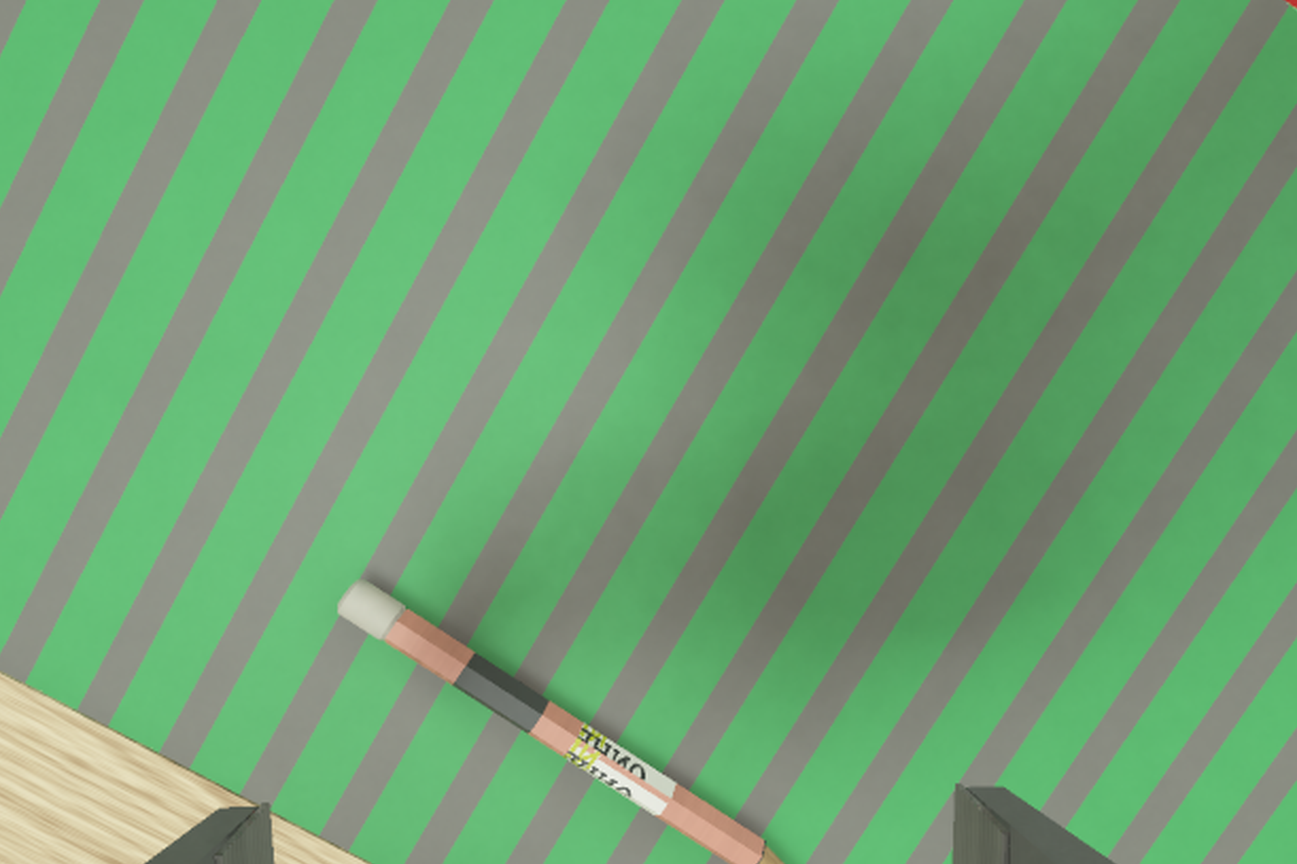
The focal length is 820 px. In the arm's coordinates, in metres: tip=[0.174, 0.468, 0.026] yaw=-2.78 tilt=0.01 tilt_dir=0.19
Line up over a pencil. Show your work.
Pencil: at (561, 731)
Going straight down, the gripper lands at: (618, 679)
Offset right in the image ≈ -0.014 m
Offset up in the image ≈ -0.010 m
Image right, in the arm's axes = (cos(yaw), sin(yaw)) = (cos(-2.78), sin(-2.78)) = (-0.935, -0.354)
Image up, in the arm's axes = (-sin(yaw), cos(yaw)) = (0.354, -0.935)
Move = offset right × image right + offset up × image up = -0.014 × (-0.935, -0.354) + (-0.010) × (0.354, -0.935) = (0.010, 0.014) m
Goal = tip + move = (0.174, 0.468) + (0.010, 0.014) = (0.184, 0.482) m
Length of the move = √(0.010² + 0.014²) = 0.017 m
Lined up before the move (within 0.02 m)? 0.017 < 0.02, so yes
